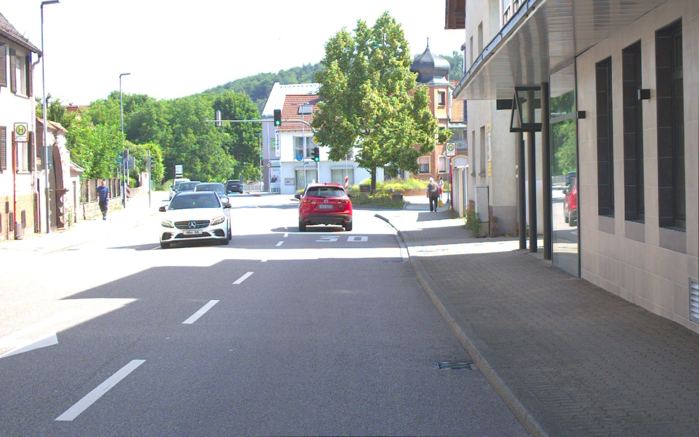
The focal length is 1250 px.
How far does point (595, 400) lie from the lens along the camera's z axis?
27.6ft

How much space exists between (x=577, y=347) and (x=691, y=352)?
1.23 metres

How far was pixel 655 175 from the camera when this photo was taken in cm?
1440

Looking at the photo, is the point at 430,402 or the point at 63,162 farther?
the point at 63,162

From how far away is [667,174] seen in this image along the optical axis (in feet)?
43.0

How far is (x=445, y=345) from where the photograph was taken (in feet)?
40.5

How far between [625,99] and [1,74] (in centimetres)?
2770

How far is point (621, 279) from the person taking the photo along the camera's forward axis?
51.0 feet

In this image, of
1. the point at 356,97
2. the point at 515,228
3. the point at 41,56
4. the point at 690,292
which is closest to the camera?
the point at 690,292

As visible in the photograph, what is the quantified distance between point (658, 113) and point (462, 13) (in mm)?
29213

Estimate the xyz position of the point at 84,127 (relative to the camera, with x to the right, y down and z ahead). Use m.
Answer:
(-12.12, -3.95, 57.55)

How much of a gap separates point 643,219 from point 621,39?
86.2 inches

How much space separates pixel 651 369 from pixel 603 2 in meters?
3.82

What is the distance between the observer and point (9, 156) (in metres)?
38.9

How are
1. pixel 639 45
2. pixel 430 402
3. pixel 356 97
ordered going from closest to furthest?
pixel 430 402 → pixel 639 45 → pixel 356 97

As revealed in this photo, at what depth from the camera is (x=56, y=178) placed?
1840 inches

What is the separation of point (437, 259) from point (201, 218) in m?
9.74

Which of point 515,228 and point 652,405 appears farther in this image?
point 515,228

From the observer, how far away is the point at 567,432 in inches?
294

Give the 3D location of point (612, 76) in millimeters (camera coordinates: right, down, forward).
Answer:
(3568, -1834, 16742)

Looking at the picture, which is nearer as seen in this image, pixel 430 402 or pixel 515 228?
pixel 430 402

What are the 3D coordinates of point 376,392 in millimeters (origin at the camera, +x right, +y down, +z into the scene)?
(225, 1338, 9436)

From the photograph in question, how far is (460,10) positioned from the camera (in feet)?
138
